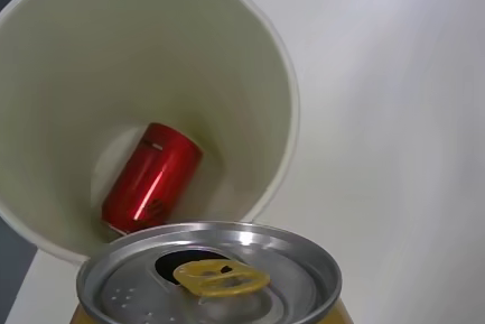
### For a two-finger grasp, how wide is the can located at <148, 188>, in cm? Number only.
6.2

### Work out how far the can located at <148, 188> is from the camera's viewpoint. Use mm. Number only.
425

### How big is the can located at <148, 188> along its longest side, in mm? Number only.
113

